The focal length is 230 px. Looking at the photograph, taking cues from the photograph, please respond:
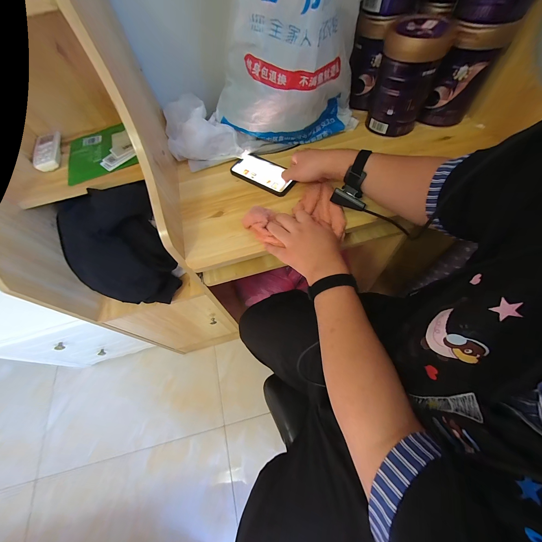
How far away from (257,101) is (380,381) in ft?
1.84

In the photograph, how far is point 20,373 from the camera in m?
1.18

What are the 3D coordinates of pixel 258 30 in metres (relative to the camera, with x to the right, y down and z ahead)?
(-0.023, -0.437, 0.420)

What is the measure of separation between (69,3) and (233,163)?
35.2 centimetres

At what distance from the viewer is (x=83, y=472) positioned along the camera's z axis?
35.94 inches

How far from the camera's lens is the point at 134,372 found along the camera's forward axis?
114.2 cm

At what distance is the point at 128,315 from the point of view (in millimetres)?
644

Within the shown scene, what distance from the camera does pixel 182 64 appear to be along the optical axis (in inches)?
23.85

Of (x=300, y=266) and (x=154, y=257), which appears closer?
(x=300, y=266)

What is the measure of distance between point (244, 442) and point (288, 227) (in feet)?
3.06

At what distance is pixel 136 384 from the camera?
1.10 metres

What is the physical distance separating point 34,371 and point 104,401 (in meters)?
0.43

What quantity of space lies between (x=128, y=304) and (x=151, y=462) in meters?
0.75

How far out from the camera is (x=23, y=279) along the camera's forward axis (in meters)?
0.47

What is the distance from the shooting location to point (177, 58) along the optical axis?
0.59 metres

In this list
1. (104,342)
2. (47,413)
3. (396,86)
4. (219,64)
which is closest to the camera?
(396,86)

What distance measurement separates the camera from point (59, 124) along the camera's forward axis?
1.935 feet

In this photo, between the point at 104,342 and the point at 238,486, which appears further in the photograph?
the point at 104,342

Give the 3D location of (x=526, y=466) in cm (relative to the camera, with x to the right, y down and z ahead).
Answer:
(18.9, 14.4, 17.0)

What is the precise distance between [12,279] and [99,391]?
0.97 meters

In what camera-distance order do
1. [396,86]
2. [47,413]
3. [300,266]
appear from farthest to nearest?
1. [47,413]
2. [396,86]
3. [300,266]

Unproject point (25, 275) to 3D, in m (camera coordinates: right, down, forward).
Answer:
(-0.504, 0.010, 0.475)
